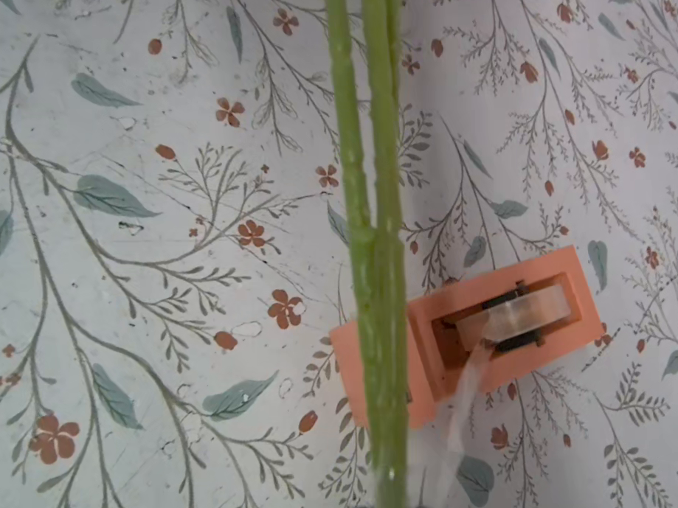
Which is nearer to us in this shot, the point at <412, 73> or the point at <245, 505>?
=> point at <245, 505>
Depth of the point at <236, 335> from the viewer? Answer in millimeters. Leave out the unit.
=> 224
Can you tell if the point at <134, 386> is more than 90 mm away from the camera?
=> yes
The point at <178, 248> — depth? Answer in millimeters. Leave out the unit.
=> 226
Quick one: depth of the point at <180, 201>? Answer in millimeters. Leave out the unit.
=> 231
